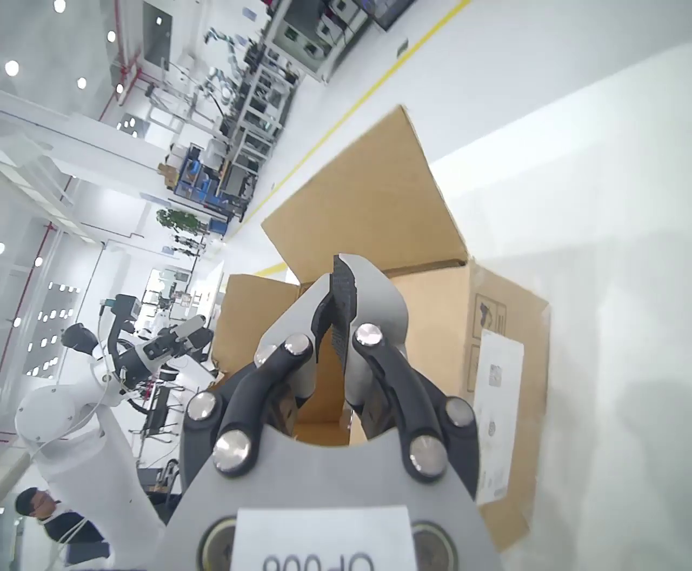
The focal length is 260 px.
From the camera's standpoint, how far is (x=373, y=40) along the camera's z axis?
231.5 cm

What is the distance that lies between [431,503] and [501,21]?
6.128 ft

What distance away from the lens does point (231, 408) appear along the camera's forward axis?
0.214ft

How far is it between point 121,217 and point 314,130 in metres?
5.58

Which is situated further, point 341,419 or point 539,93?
point 539,93

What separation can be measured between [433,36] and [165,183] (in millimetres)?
5316

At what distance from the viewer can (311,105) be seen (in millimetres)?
3464

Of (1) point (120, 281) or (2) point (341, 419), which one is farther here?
(1) point (120, 281)

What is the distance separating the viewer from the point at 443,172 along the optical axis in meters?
0.45

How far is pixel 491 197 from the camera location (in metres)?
0.36

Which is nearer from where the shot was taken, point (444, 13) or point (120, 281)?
point (444, 13)

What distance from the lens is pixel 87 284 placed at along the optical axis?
583.6 cm

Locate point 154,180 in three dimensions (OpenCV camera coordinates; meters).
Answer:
(-3.568, -1.874, 4.935)

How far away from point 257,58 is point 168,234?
416.0 cm

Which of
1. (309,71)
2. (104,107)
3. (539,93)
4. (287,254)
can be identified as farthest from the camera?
(104,107)

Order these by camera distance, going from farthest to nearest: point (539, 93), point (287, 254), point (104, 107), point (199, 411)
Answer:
point (104, 107)
point (539, 93)
point (287, 254)
point (199, 411)

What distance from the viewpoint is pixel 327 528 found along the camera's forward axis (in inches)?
1.77

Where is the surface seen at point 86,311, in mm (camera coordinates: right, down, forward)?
(-5677, 793, 5603)

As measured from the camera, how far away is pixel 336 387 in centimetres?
44.8

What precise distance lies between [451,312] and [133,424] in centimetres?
592.0

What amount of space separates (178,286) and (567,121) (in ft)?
22.65

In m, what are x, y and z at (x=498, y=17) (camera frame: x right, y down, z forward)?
(0.808, -1.292, 1.150)

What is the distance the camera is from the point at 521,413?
0.713 feet
